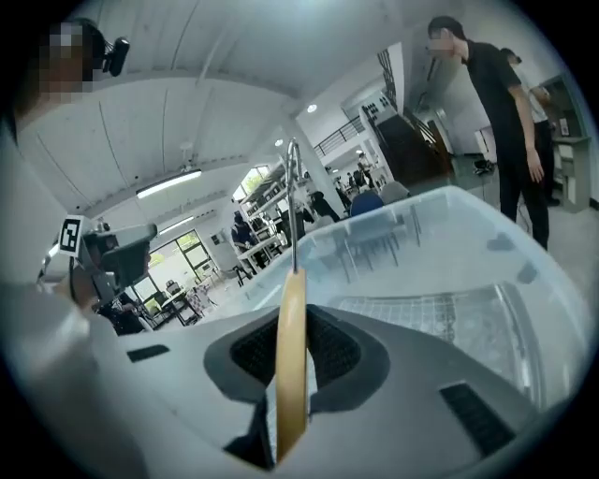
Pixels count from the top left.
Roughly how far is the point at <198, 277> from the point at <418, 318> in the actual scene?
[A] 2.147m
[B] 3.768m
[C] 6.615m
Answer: C
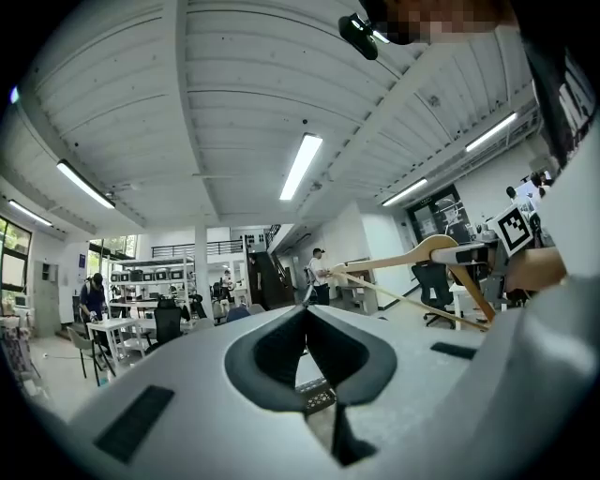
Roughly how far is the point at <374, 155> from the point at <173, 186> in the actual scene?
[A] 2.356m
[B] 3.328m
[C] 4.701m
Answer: B
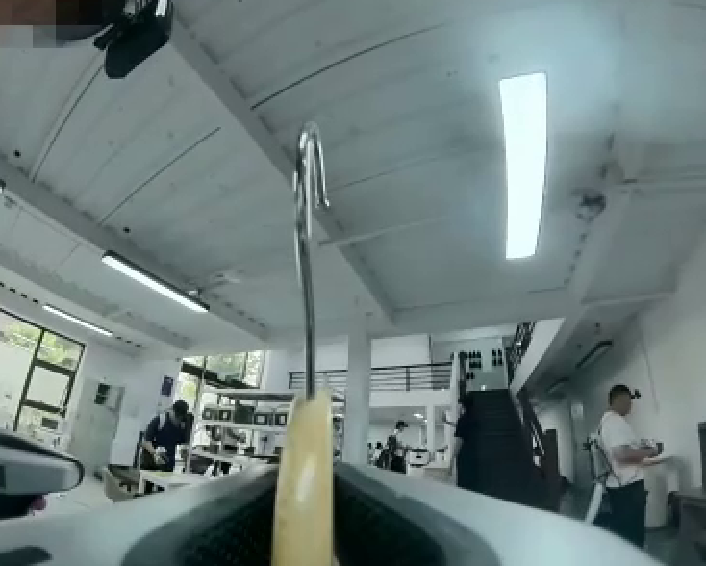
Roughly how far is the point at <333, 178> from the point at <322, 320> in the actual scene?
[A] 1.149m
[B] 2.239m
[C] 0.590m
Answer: B
